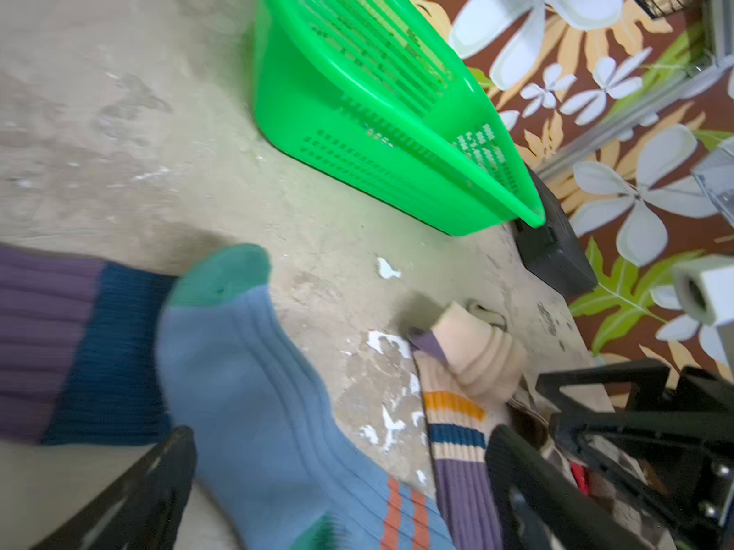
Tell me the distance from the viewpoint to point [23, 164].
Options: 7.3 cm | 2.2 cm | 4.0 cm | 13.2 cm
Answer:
13.2 cm
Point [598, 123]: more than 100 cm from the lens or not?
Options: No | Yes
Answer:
No
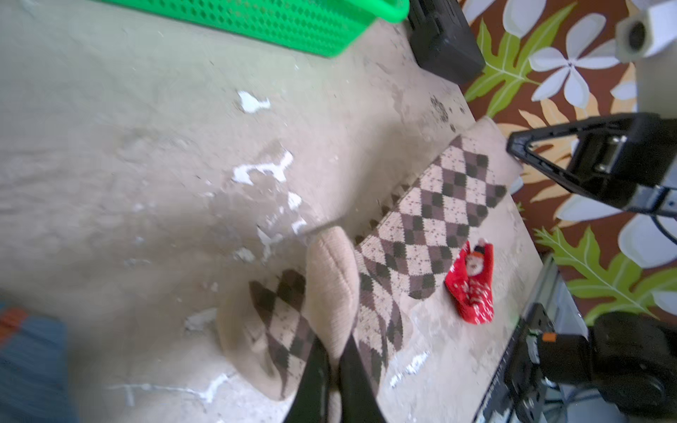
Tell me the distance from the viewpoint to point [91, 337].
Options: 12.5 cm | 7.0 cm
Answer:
12.5 cm
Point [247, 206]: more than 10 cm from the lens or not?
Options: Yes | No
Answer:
Yes
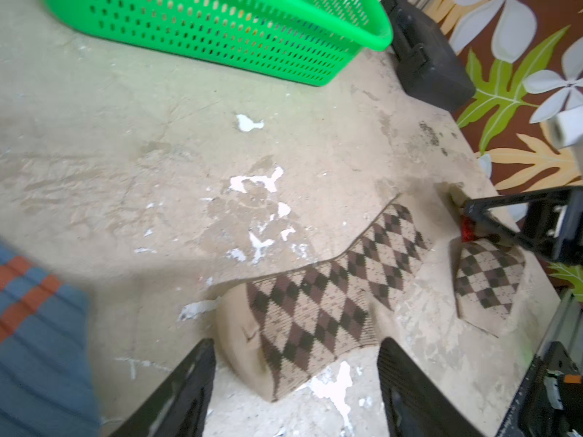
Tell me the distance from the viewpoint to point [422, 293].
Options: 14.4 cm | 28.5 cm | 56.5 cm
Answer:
28.5 cm
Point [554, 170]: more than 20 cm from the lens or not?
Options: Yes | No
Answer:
Yes
